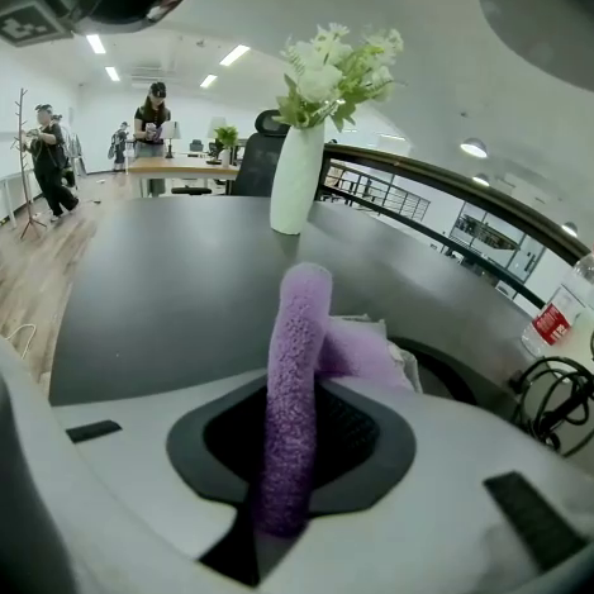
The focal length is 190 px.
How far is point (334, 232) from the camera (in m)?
0.410
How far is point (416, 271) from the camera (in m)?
0.340
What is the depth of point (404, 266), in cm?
34.4
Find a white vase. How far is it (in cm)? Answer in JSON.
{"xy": [297, 184], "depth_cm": 28.3}
